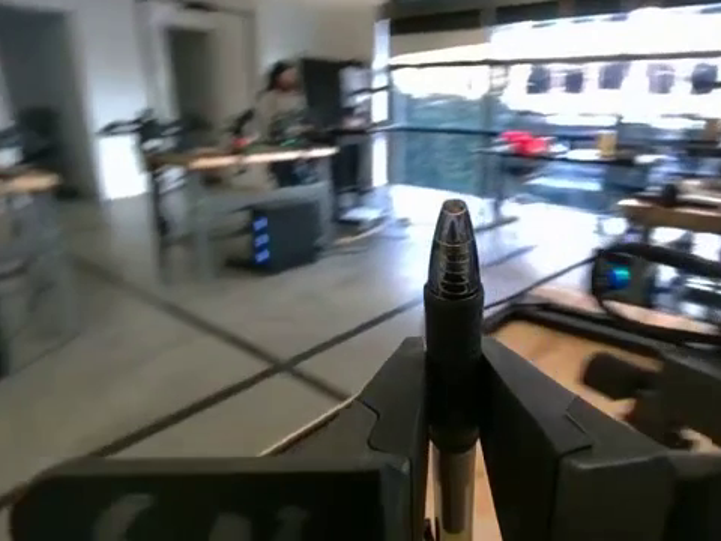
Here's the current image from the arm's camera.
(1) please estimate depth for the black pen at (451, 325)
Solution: Its depth is about 9 cm.
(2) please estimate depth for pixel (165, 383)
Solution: Its depth is about 228 cm.
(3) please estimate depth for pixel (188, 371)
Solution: Its depth is about 238 cm.
